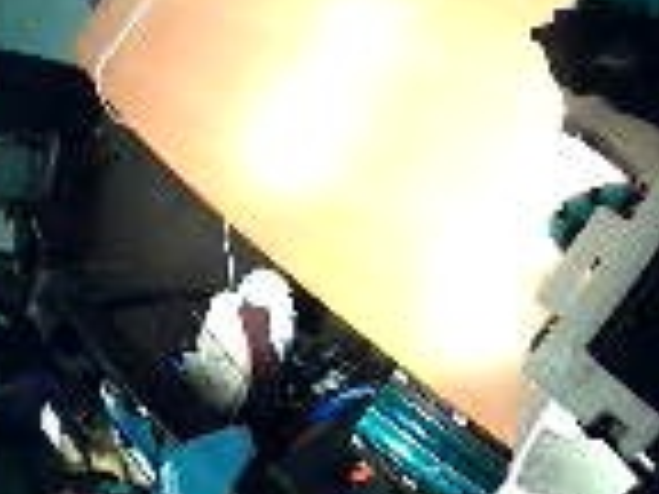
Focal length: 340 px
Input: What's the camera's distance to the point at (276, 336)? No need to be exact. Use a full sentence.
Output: The point at (276, 336) has a depth from the camera of 116cm.
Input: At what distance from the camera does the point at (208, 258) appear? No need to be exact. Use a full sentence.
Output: In this image, the depth of the point at (208, 258) is roughly 199cm.
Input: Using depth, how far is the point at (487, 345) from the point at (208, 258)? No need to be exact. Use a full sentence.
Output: In the real scene, the point at (487, 345) and the point at (208, 258) are separated by 184cm, point to point.
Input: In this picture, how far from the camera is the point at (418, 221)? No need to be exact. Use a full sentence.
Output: The camera depth at the point at (418, 221) is 45cm.
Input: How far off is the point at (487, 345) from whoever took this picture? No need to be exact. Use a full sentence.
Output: In this image, the depth of the point at (487, 345) is roughly 38cm.
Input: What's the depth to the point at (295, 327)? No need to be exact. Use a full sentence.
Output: Relative to the camera, the point at (295, 327) sits at a depth of 115cm.
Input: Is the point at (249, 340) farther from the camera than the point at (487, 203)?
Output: yes
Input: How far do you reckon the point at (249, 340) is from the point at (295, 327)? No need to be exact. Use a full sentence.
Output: The vector from the point at (249, 340) to the point at (295, 327) has a length of 16cm.
